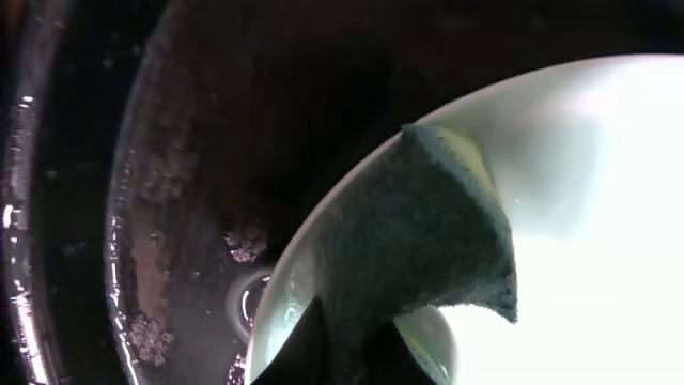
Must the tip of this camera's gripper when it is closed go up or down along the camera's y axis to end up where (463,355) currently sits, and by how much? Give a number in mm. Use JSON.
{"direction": "down", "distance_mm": 21}

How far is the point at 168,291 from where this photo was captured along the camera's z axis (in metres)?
0.107

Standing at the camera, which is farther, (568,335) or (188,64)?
(568,335)

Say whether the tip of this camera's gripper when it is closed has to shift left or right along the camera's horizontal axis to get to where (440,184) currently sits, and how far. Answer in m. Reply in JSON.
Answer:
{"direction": "right", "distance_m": 0.025}

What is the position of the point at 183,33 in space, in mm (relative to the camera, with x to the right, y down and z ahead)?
(-41, -41, 88)

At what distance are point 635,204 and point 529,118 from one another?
0.043m

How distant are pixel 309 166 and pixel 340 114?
0.65 inches

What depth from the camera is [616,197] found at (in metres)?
0.102

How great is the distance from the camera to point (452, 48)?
3.60 inches

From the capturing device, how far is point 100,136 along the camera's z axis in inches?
3.63

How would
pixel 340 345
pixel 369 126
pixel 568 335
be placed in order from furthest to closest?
pixel 568 335 > pixel 369 126 > pixel 340 345

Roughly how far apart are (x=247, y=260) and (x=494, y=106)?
83 mm

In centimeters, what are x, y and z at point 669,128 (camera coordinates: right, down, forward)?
(8.9, -1.8, 9.4)

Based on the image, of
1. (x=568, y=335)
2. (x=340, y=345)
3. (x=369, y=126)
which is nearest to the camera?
(x=340, y=345)

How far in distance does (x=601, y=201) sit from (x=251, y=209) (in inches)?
4.06

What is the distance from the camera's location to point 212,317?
10.9 centimetres

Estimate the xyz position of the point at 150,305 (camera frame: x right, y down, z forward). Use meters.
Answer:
(-0.061, 0.035, 0.108)

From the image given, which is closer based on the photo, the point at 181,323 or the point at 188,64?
the point at 188,64

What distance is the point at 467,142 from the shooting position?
0.096 m

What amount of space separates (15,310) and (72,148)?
5.8 cm

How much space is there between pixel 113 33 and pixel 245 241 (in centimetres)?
6.4

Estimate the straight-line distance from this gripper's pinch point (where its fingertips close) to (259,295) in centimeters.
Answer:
2.7

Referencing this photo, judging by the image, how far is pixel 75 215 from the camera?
0.099m

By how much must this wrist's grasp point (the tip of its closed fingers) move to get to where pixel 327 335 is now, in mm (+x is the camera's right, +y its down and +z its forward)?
(-3, -2, -18)

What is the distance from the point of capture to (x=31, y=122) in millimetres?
92

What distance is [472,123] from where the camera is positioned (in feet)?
0.314
